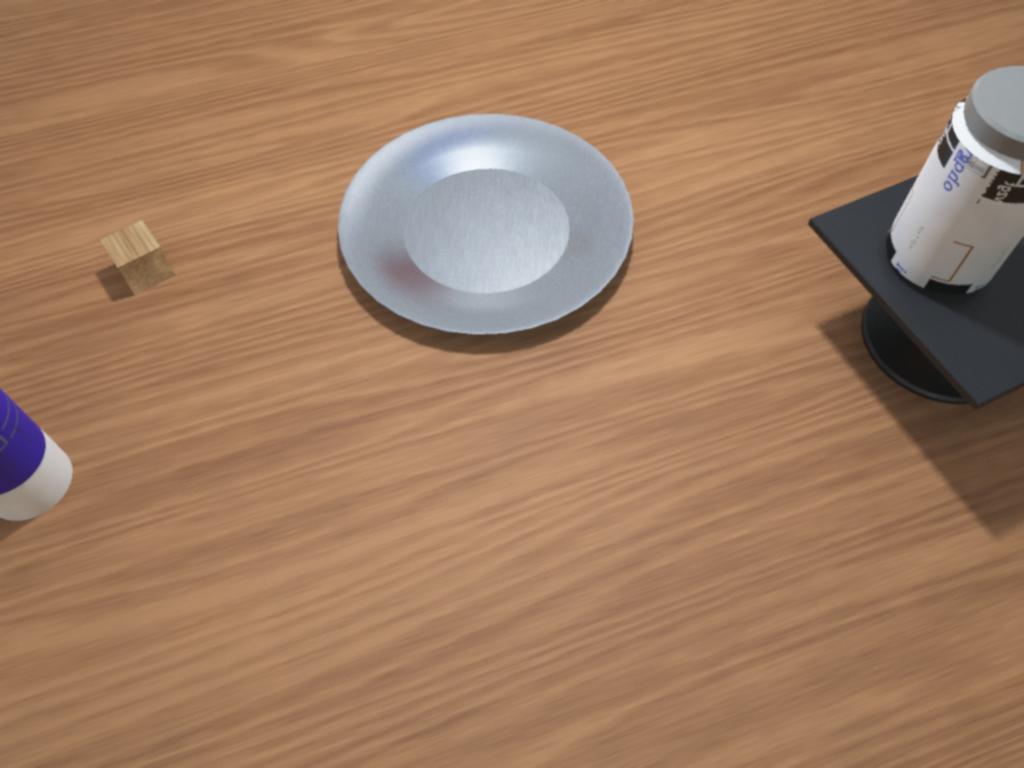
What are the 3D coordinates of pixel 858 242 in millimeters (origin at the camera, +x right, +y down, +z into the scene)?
(240, -98, 584)

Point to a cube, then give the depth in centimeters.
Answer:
(138, 257), 66.9 centimeters

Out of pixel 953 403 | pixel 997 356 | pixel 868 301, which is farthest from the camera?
pixel 868 301

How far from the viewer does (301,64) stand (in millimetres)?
847

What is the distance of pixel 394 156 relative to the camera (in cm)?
75.2

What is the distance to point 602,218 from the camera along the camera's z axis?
2.350ft

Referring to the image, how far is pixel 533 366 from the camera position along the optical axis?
2.144 ft

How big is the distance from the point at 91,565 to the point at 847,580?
508mm

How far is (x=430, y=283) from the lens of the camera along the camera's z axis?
0.690 metres

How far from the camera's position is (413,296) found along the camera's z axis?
674 mm

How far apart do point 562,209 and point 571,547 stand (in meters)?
0.308

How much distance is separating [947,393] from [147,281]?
2.073ft

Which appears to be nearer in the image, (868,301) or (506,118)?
(868,301)

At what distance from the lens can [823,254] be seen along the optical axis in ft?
2.331

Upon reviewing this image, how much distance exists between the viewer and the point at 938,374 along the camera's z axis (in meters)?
0.637

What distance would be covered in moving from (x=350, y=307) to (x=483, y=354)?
0.118 metres

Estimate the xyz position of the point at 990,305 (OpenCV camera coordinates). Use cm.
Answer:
(31.4, -5.2, 55.4)

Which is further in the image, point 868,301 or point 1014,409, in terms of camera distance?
point 868,301
